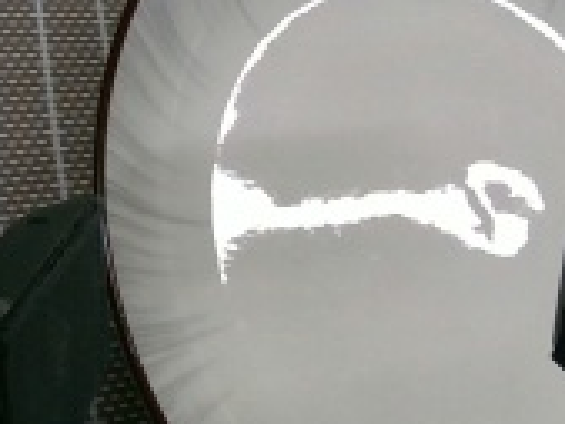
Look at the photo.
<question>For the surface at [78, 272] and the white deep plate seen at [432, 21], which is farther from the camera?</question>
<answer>the white deep plate seen at [432, 21]</answer>
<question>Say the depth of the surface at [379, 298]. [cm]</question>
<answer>15.2 centimeters</answer>
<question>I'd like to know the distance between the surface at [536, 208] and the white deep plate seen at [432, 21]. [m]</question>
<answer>0.054 meters</answer>
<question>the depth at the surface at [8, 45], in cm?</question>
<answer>14.6 centimeters</answer>
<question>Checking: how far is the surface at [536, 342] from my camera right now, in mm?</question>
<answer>164 millimeters</answer>
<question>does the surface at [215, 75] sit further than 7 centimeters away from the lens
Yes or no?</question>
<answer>yes</answer>
